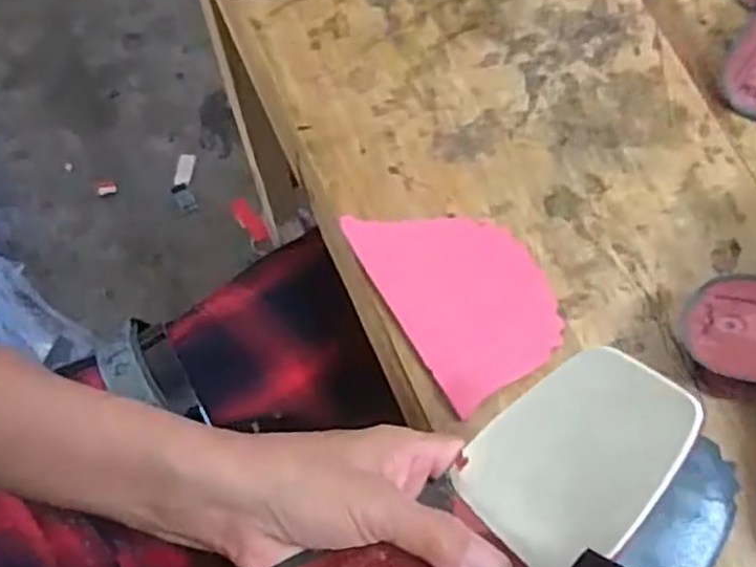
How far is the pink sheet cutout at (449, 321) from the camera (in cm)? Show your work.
Opposite edges: (344, 215), (471, 414)
Physical size ≈ 13.3 cm
Apparent size = √((471 - 344)² + (414 - 215)²) = 236 px
Focal length ≈ 740 px
Depth = focal length · physical size / apparent size = 740 · 13.3 / 236 = 41.7 cm
